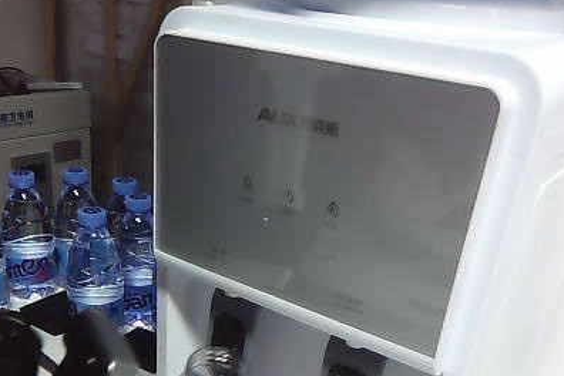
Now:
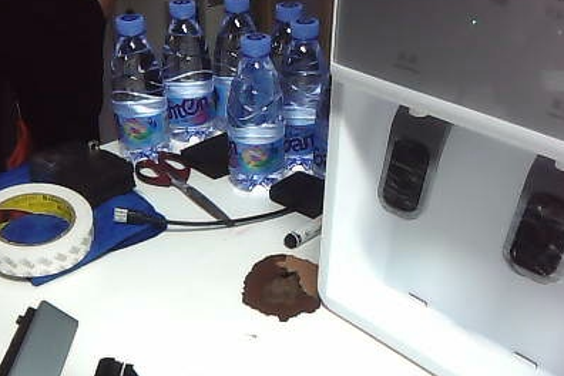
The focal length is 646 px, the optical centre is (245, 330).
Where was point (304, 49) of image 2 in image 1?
[138, 219]
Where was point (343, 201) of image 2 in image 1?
[175, 365]
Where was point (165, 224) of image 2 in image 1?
out of view
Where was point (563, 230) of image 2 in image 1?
out of view
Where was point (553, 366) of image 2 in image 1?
out of view
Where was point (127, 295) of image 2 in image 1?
out of view
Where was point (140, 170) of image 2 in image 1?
out of view
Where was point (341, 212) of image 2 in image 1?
[173, 375]
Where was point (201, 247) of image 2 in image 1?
out of view
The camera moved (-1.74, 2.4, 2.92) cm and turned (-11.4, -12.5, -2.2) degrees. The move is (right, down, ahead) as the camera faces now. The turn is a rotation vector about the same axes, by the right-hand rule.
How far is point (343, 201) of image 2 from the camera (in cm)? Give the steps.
Same point in image 1: (175, 365)
Lens distortion: small
Without the rotation = (175, 365) rotated by (11.4, 12.5, 2.2) degrees = (318, 235)
Parallax in y = 235 - 201 = 34 px
Pixels from centre = 235 - 330 = -95 px
Depth = (focal length * move down - pixels from centre * move ahead) / parallax = (646 * 2.4 - (-95) * 2.92) / 34 = (1550.4 - (-277.4)) / 34 = 1827.8 / 34 = 53.8 cm
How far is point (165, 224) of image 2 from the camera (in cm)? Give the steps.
Same point in image 1: out of view, so can't triangulate
Depth by eye ~ 71.8 cm
